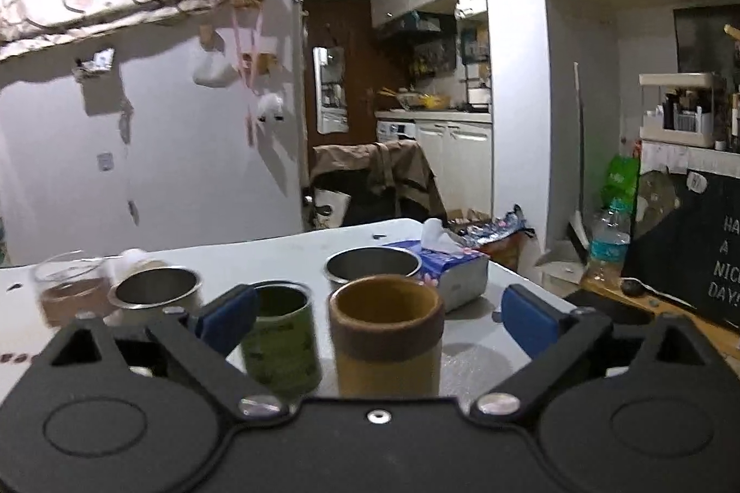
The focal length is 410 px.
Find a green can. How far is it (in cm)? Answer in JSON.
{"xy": [281, 357], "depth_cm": 29.2}
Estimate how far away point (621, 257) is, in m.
1.41
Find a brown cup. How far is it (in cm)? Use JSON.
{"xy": [369, 354], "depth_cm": 20.8}
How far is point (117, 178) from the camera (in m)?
1.08
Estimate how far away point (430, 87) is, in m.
3.33
